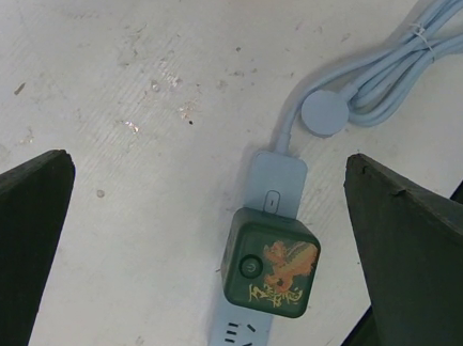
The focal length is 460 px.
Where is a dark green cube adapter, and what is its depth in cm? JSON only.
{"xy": [271, 256], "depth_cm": 30.3}
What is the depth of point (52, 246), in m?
0.135
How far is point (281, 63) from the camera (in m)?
0.393
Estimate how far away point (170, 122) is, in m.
0.388
